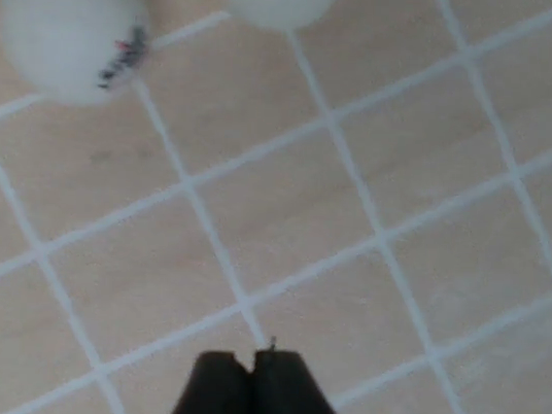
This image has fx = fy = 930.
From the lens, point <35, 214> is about 0.262 m away.
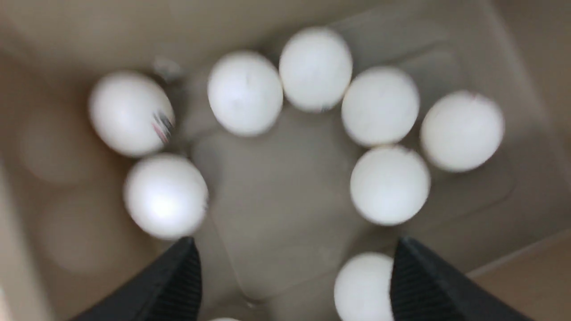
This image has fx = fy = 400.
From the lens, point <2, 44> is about 0.159 m away.
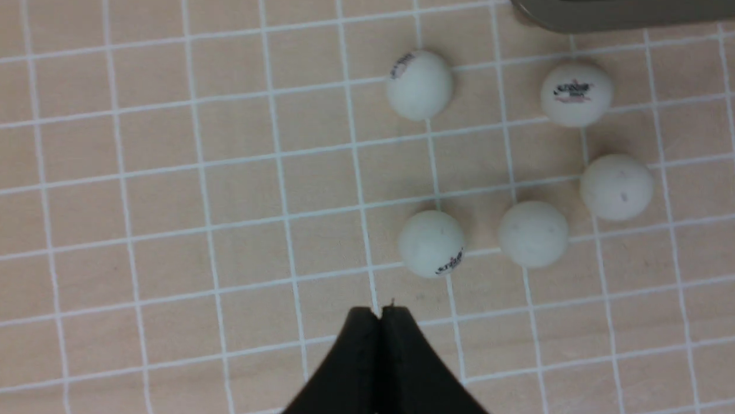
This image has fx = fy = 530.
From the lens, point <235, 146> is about 0.331 m away.
